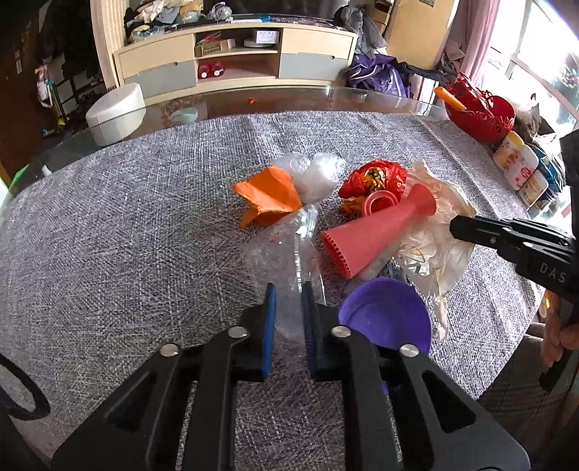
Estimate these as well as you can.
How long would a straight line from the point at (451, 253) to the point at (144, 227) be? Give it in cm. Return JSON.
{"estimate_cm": 24.2}
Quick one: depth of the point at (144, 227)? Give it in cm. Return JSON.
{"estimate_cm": 16.1}
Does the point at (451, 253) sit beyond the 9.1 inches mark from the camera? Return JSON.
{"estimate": false}
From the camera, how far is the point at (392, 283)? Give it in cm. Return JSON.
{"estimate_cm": 13.5}
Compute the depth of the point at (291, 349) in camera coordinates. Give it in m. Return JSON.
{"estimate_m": 0.125}
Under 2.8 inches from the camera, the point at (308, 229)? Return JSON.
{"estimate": false}
